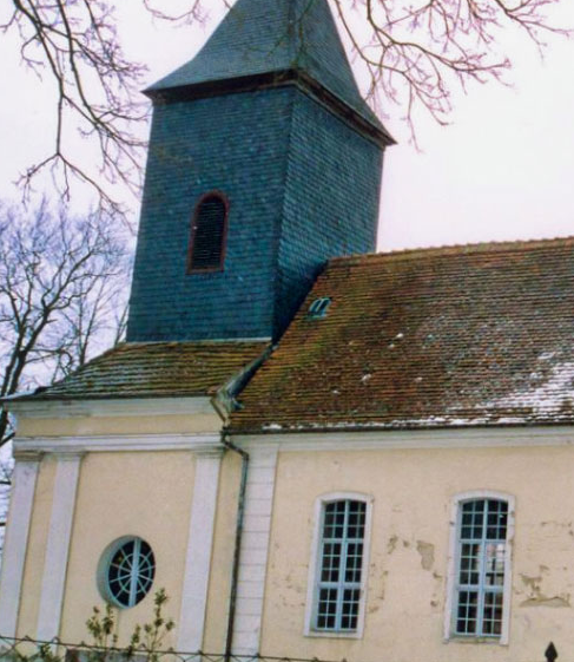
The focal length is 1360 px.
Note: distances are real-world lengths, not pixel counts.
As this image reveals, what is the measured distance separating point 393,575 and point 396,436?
215cm

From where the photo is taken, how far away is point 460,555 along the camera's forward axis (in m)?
20.5

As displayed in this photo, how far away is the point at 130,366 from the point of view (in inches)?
1002

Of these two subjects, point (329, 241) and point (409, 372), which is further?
point (329, 241)

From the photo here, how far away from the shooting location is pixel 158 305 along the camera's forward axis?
26714mm

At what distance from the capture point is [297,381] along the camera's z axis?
23.3 meters

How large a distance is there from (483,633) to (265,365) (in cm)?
661

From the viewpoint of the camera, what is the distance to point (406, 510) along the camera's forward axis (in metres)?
21.0

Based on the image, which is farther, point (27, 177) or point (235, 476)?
point (235, 476)

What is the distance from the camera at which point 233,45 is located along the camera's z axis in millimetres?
28069

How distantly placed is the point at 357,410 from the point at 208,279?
18.4ft

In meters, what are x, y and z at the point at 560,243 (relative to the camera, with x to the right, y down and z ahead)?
(4.99, -1.59, 24.75)

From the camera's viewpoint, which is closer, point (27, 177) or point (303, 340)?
point (27, 177)

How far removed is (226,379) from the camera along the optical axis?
930 inches

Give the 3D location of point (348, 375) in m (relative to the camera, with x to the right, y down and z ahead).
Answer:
(1.04, 0.76, 23.01)

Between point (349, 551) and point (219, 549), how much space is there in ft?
7.37

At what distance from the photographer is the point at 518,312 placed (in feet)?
75.9

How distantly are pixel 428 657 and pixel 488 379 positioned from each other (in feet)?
14.5

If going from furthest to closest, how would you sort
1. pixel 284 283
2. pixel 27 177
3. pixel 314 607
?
pixel 284 283, pixel 314 607, pixel 27 177

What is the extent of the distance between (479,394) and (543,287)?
3.32 metres

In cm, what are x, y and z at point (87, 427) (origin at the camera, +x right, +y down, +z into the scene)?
(-357, 173, 2438)

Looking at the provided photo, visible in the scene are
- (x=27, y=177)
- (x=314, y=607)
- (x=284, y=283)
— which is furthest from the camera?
(x=284, y=283)

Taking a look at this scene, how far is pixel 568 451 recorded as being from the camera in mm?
19896
